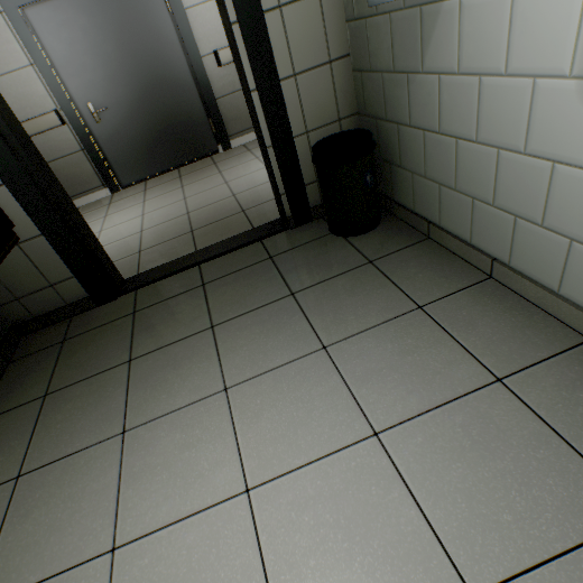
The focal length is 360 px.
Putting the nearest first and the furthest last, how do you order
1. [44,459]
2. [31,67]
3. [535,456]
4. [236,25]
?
[535,456] < [44,459] < [236,25] < [31,67]

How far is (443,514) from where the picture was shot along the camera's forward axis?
3.39 feet

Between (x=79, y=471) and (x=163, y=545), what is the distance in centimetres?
58

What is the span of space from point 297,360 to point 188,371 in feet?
1.88

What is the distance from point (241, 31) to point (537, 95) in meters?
1.57

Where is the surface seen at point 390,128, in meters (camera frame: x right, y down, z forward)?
(0.58, -0.95, 2.18)

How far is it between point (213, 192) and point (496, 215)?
9.93 feet

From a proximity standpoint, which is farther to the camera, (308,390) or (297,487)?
(308,390)

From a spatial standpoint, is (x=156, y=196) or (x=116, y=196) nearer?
(x=156, y=196)

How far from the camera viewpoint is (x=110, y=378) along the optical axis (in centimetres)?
191

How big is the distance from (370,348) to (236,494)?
0.82m

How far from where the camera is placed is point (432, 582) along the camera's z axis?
0.92 metres

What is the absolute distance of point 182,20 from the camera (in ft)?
14.7

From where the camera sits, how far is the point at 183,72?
4734 mm

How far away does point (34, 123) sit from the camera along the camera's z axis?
4478 millimetres

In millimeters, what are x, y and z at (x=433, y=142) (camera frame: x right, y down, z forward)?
(702, -733, 1860)

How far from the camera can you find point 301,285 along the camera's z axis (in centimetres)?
215

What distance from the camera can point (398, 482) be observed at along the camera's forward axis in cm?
113

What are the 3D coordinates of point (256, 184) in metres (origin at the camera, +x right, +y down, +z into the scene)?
(-0.38, -1.10, 3.81)

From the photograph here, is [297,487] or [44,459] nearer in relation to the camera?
[297,487]

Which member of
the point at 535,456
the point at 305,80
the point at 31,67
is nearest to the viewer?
the point at 535,456

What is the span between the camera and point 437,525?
3.33 ft

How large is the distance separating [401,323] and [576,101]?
3.17ft
